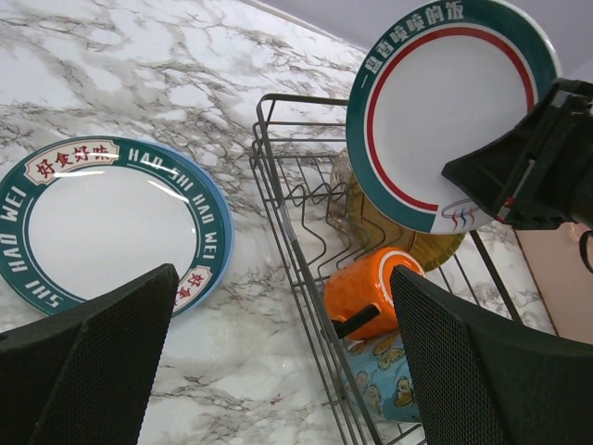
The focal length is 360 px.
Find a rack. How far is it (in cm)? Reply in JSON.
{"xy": [299, 130], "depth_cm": 55.4}
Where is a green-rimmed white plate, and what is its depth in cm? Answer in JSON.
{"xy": [460, 69], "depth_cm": 31.2}
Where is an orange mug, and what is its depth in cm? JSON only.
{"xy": [359, 285], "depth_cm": 37.2}
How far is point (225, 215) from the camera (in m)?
0.401
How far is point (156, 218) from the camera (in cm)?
37.8
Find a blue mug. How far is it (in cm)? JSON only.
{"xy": [377, 362], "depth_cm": 34.5}
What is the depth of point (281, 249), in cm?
44.6
